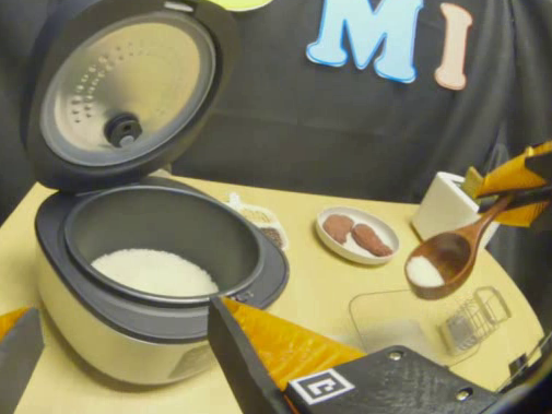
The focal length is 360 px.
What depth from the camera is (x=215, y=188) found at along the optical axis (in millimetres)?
852

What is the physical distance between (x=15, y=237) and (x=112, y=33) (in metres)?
0.433

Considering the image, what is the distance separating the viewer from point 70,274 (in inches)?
10.75

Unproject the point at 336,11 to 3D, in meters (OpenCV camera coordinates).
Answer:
(0.210, -0.544, 0.787)

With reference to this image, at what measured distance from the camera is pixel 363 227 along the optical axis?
2.783ft

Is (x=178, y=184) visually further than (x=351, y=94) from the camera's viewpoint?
No

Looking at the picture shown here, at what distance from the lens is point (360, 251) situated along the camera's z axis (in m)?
0.774

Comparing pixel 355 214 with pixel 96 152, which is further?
pixel 355 214

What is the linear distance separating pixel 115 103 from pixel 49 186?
13.1cm

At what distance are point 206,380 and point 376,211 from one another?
0.751 meters

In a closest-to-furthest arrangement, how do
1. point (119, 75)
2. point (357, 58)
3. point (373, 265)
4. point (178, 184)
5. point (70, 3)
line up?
point (70, 3) → point (119, 75) → point (178, 184) → point (373, 265) → point (357, 58)

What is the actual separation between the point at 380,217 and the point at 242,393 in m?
0.918

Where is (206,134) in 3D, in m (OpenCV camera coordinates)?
(-0.168, -0.199, 0.824)

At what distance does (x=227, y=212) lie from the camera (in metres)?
0.443

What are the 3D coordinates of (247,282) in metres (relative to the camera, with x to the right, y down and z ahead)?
(-0.023, 0.082, 0.333)

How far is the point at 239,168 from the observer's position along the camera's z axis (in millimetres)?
909

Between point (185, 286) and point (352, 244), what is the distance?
0.455 meters

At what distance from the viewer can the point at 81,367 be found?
1.084 feet

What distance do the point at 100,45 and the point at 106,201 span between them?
0.706ft

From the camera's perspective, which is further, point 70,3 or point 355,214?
point 355,214

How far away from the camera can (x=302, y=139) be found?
0.936 metres

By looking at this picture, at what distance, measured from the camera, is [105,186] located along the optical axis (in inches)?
15.17

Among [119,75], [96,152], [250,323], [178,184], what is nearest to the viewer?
[250,323]
